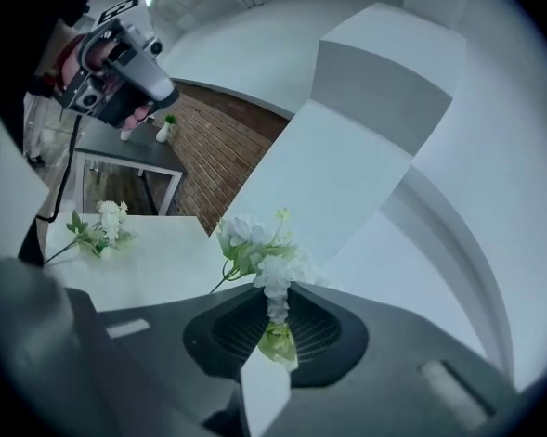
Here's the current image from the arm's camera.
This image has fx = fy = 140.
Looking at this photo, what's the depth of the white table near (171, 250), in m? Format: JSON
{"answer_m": 0.454}

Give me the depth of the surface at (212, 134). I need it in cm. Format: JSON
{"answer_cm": 89.0}

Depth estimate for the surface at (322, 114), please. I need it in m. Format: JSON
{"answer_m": 0.387}

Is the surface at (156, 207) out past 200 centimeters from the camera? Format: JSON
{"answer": false}

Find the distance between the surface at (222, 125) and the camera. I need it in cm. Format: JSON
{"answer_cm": 84.8}

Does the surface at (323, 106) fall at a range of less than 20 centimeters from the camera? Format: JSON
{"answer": false}

